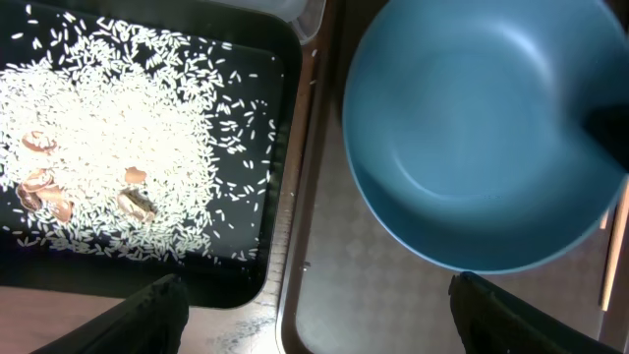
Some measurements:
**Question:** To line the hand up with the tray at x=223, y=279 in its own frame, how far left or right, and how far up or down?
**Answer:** Left 6.9cm; down 10.0cm

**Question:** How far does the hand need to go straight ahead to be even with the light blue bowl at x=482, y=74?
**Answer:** 19.0cm

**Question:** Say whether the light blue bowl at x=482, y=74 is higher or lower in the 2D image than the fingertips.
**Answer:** Higher

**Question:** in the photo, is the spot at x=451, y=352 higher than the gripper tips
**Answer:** No

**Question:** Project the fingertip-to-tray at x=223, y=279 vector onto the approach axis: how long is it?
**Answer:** 10.8cm

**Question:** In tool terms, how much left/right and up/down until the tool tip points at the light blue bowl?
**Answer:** Right 13.0cm; up 3.5cm

